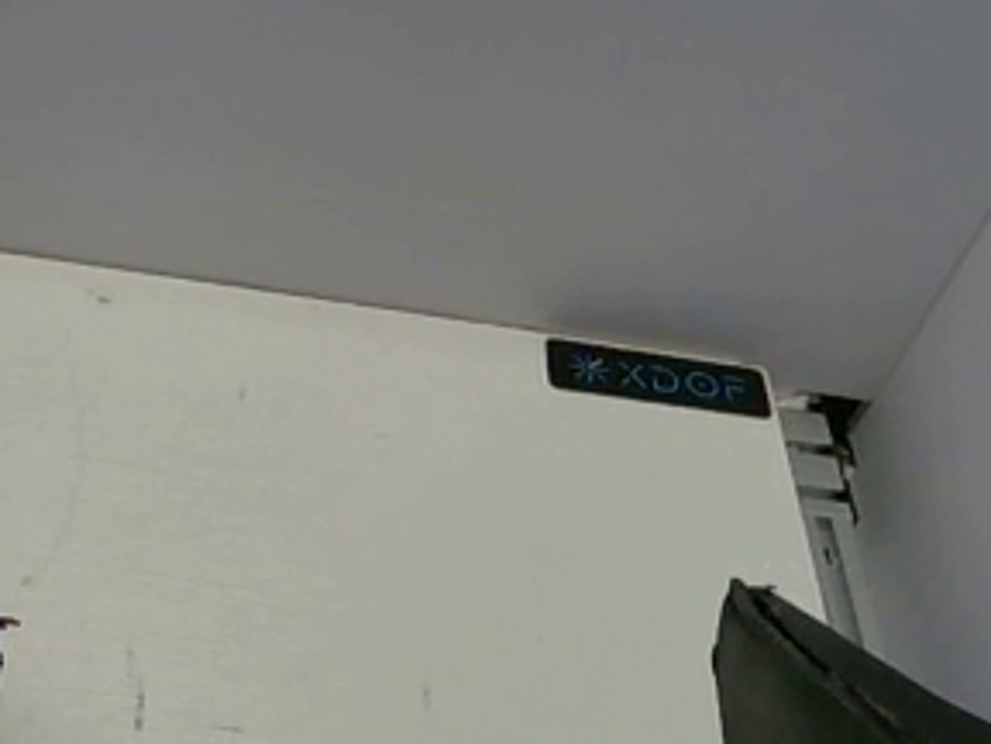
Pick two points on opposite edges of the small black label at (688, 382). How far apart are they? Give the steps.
Real span ≈ 11.2 cm
Edge pixels: (549, 362), (770, 395)
Span in the image = √((770 − 549)² + (395 − 362)²) = 223 px
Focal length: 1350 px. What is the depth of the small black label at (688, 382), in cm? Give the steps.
Distance = focal length × real span ÷ span in the image = 1350 × 11.2 ÷ 223 = 67.8 cm
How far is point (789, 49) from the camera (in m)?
0.54
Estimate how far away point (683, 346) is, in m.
0.66
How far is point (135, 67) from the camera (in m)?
0.55
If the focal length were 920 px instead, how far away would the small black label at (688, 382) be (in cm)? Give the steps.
Distance = focal length × real span ÷ span in the image = 920 × 11.2 ÷ 223 = 46.2 cm
